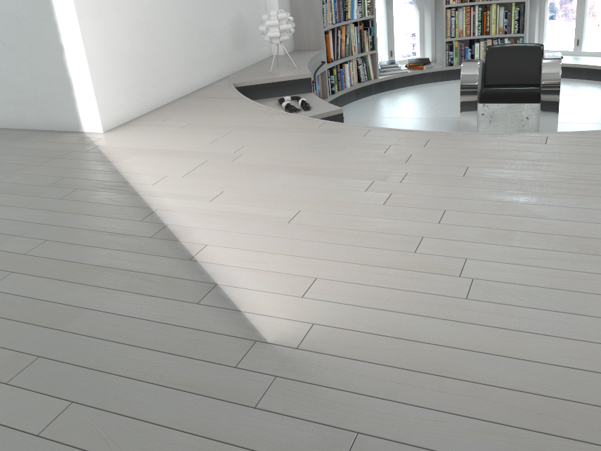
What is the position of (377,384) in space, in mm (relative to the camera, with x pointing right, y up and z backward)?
(208, -426, -1693)

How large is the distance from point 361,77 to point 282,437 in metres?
6.02

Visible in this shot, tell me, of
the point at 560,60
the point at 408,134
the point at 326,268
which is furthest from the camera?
the point at 560,60

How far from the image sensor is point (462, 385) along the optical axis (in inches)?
65.2

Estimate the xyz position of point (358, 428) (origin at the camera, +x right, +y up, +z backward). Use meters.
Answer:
(0.14, -0.50, -1.56)

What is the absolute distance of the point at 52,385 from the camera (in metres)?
1.83

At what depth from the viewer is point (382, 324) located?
1939 mm

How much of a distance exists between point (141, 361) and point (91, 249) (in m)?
0.89

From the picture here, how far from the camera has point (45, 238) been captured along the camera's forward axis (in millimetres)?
2765

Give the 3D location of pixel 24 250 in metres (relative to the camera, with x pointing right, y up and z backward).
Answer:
(-1.17, -0.11, -2.67)

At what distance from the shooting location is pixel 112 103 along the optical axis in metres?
4.30

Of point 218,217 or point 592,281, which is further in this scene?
point 218,217

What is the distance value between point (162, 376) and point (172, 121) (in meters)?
2.83

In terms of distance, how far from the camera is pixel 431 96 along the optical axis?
22.8 feet

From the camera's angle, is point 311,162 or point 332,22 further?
point 332,22

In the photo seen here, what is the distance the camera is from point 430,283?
2.12m

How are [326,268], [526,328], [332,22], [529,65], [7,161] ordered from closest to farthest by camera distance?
[526,328], [326,268], [7,161], [529,65], [332,22]

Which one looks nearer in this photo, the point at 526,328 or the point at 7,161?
the point at 526,328

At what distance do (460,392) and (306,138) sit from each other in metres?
2.32

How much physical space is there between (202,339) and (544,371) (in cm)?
100

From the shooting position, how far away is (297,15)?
6351 millimetres

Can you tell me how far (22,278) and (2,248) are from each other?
0.35 metres

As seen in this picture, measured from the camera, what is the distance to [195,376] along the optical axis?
180 cm
